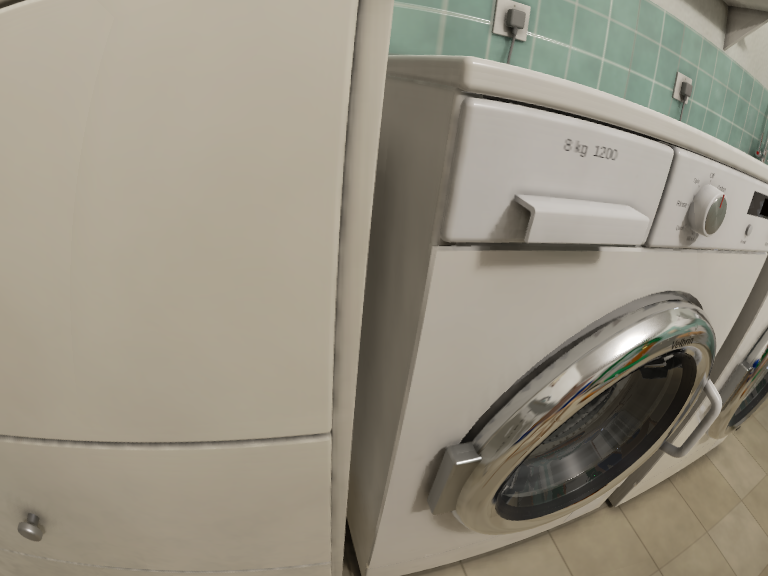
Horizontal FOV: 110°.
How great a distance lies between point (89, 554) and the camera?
1.049ft

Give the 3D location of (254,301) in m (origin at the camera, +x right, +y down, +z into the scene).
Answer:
(-0.068, 0.007, 0.204)

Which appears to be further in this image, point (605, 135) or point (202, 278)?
point (605, 135)

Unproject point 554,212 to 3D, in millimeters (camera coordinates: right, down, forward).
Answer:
(108, -48, 234)

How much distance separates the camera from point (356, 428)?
0.568 metres

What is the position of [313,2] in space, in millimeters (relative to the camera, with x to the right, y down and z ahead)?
(-29, -118, 135)

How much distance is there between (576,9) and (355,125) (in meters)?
0.872

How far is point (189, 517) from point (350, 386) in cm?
21.8

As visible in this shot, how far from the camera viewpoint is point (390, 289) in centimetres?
36.4

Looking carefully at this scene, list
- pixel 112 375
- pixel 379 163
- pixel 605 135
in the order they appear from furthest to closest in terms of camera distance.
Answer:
1. pixel 379 163
2. pixel 605 135
3. pixel 112 375

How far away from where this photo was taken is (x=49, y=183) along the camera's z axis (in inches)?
5.46

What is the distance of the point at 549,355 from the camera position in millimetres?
374

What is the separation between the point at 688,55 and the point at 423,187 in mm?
1185

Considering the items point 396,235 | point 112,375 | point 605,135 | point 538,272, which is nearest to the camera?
point 112,375

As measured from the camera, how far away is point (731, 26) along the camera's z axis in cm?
73.4

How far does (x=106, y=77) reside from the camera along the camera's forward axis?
0.125 meters

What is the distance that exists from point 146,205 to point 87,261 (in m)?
0.048

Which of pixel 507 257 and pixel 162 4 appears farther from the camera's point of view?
pixel 507 257

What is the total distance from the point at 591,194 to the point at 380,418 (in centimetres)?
30.9

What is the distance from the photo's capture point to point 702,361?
16.14 inches

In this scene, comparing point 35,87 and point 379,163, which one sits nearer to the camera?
point 35,87

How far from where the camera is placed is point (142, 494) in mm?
271

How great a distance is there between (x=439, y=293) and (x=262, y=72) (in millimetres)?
190
